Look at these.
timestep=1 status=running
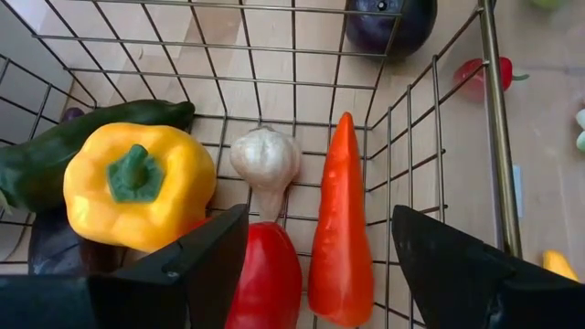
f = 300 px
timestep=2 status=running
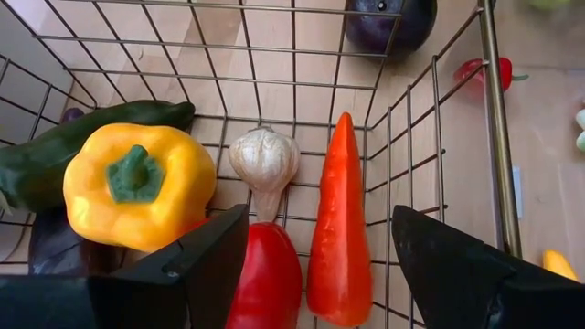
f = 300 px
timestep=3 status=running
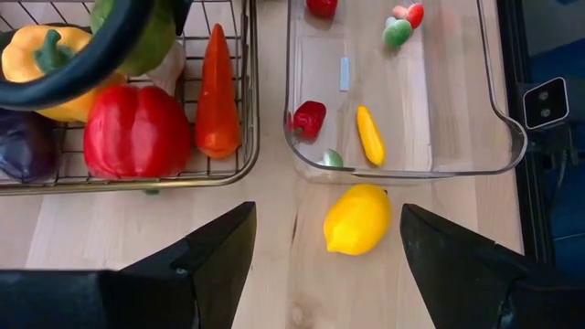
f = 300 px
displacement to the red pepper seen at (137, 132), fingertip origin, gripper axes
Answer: The displacement from the fingertips to the red pepper seen at (137, 132) in the end-effector frame is 132 mm to the left, 3 mm up and 125 mm forward.
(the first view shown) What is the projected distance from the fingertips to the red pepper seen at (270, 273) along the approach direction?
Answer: The approach depth from the fingertips to the red pepper seen at (270, 273) is about 24 mm.
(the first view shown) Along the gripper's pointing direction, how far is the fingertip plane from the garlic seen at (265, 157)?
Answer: Counting only the direction the gripper points, the garlic seen at (265, 157) is ahead of the jaw tips by 83 mm.
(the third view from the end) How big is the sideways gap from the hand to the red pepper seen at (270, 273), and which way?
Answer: In the left-right direction, the red pepper seen at (270, 273) is displaced from the claw by 23 mm to the left.
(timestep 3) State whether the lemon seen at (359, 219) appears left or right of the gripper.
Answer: Relative to the end effector, the lemon seen at (359, 219) falls on the right.
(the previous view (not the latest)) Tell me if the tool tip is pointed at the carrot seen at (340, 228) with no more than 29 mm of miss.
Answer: no
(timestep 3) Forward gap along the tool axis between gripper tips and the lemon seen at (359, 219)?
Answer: In the gripper's forward direction, the gap from the tips to the lemon seen at (359, 219) measures 123 mm.
